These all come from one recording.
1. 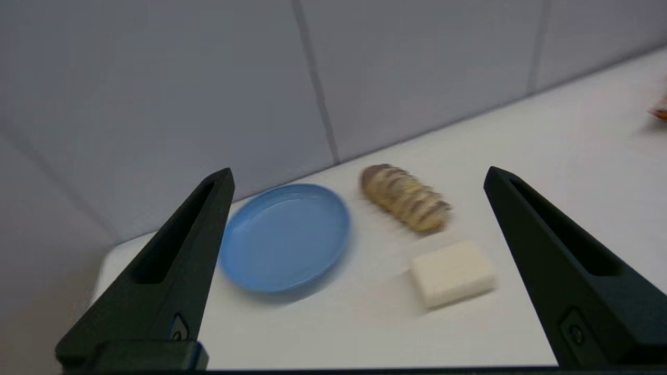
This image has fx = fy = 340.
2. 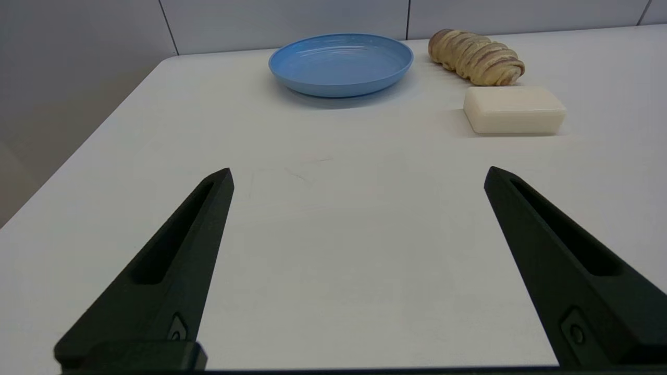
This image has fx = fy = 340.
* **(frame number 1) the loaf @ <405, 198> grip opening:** 2.6 inches
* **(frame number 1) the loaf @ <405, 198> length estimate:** 6.0 inches
